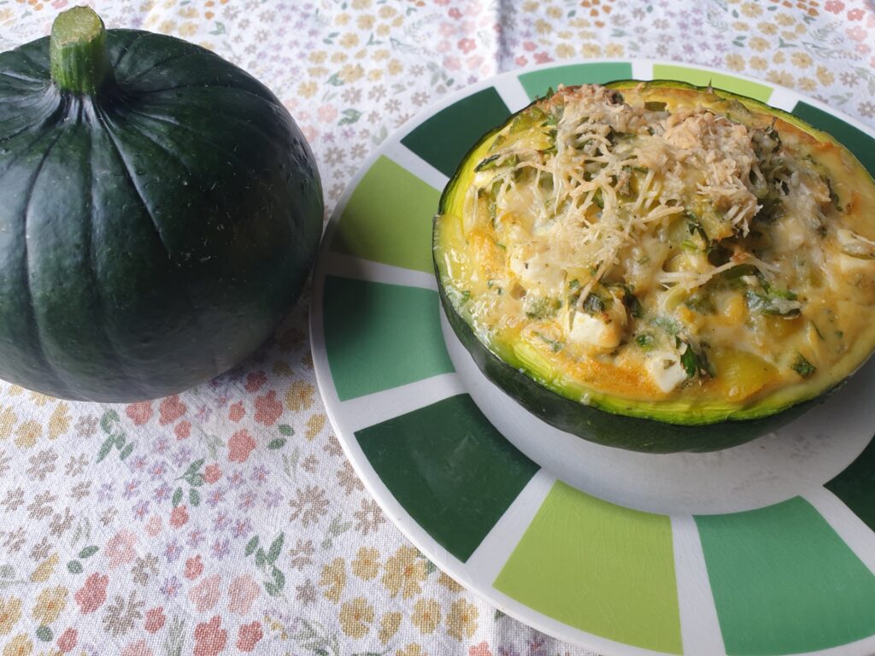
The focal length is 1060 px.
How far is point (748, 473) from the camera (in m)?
0.379
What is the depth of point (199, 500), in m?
0.391
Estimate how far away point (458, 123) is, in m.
0.462
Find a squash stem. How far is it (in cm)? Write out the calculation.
Location: (79, 52)
Edge pixels: (73, 7), (85, 95)
Apparent span = √((85 - 73)² + (95 - 7)²) = 89 px
Physical span ≈ 2.9 cm
Distance from the camera = focal length · physical span / apparent span = 1060 · 2.9 / 89 = 34.5 cm
